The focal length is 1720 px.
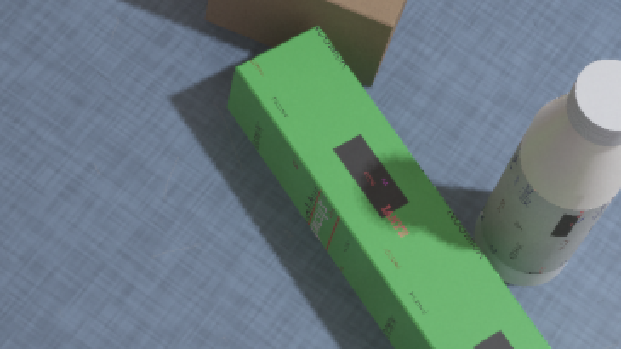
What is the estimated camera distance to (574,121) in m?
0.635

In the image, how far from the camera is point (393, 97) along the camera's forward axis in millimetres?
778

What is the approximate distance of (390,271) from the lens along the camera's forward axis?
69.9 centimetres

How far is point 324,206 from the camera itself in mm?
718

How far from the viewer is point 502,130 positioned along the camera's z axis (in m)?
0.779

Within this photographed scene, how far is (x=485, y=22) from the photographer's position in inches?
31.55
